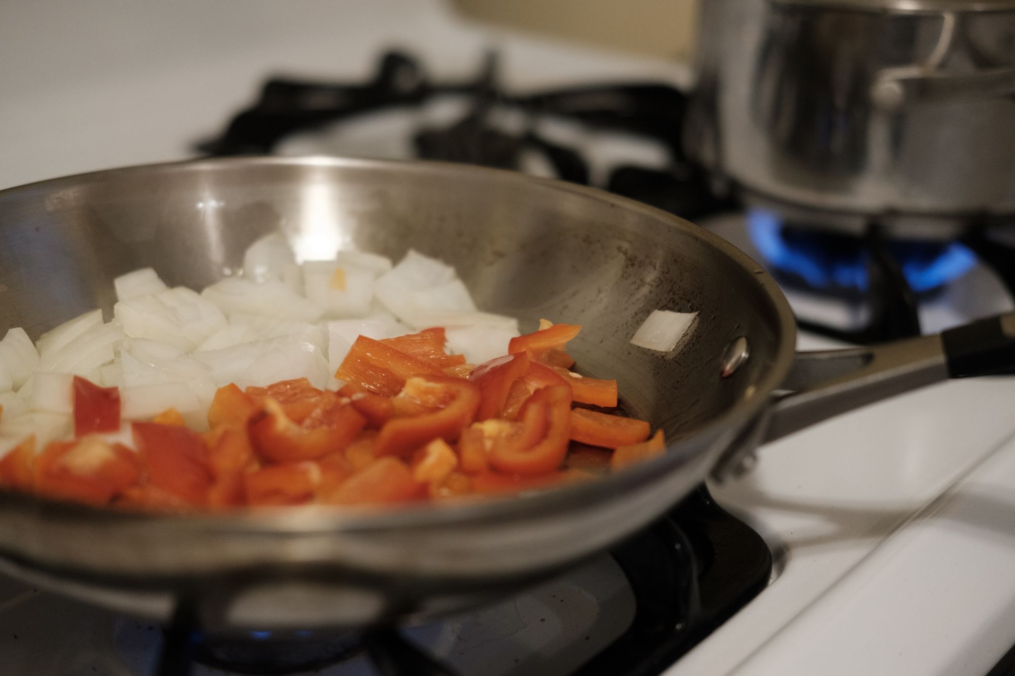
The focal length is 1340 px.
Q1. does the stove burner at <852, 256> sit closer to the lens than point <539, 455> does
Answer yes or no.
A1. no

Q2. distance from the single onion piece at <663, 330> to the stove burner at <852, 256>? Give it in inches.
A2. roughly 7.0 inches

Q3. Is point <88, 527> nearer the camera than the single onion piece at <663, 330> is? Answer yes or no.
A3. yes

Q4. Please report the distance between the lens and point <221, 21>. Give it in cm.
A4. Roughly 70.8 centimetres.

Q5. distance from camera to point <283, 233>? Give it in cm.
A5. Maybe 45.1 centimetres.

